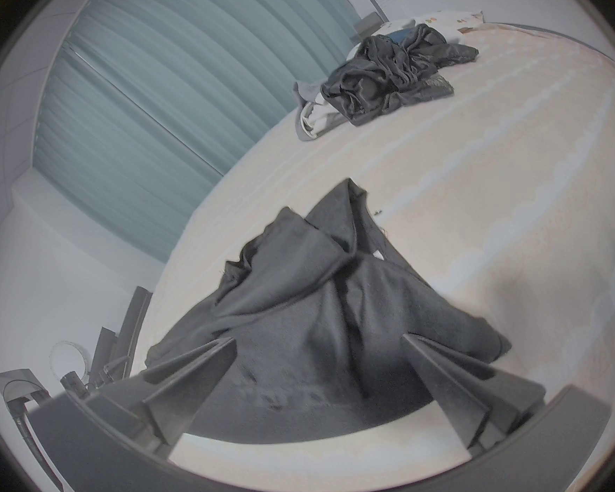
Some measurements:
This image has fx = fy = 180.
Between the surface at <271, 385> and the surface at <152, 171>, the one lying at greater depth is the surface at <152, 171>.
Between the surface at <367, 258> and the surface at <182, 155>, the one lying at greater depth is the surface at <182, 155>.
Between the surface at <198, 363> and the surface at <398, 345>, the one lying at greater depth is the surface at <398, 345>.
